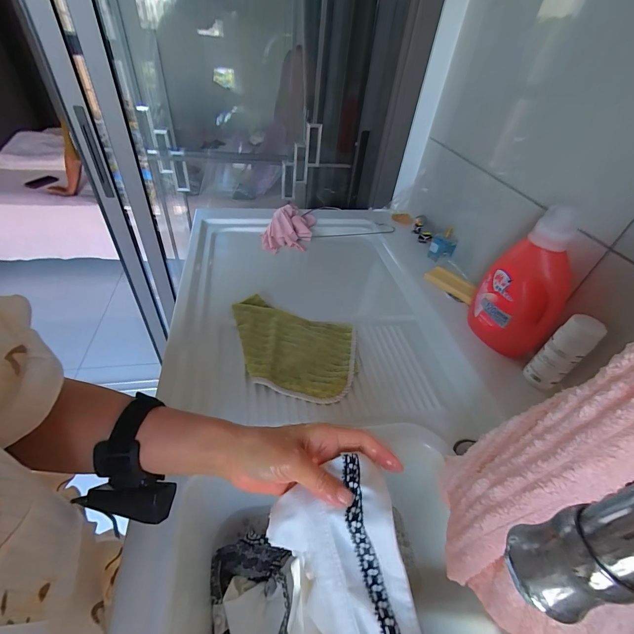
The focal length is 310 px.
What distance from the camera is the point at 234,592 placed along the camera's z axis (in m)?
0.403

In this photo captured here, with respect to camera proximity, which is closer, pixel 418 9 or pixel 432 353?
pixel 432 353

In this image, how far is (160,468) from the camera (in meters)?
0.278

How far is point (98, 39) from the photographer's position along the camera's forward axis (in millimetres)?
619

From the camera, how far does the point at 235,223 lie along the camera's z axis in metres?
0.841

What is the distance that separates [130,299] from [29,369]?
2.025 meters

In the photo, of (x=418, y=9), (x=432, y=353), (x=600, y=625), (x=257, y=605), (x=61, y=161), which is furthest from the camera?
(x=61, y=161)

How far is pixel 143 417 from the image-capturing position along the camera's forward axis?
0.284m

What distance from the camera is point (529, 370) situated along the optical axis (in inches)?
20.57

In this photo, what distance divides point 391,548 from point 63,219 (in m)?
2.208

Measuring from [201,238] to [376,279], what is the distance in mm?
546

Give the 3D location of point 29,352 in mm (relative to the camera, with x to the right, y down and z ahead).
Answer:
(-221, 27, 241)

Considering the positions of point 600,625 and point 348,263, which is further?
point 348,263

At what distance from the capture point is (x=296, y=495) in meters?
0.267

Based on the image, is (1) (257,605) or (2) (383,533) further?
(1) (257,605)

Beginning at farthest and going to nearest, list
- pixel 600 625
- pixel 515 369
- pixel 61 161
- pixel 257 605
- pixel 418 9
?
pixel 61 161 → pixel 418 9 → pixel 515 369 → pixel 257 605 → pixel 600 625

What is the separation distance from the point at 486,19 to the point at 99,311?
235.5cm

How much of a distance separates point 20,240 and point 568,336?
2.394m

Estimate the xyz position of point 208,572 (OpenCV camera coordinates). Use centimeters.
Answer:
(-14.4, 33.9, 41.5)

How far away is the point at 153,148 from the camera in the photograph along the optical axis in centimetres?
82.0

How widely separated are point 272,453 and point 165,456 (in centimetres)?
9.8

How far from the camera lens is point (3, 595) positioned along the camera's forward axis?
0.640ft

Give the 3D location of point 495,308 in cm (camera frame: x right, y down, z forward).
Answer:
(30.9, -1.5, 54.0)
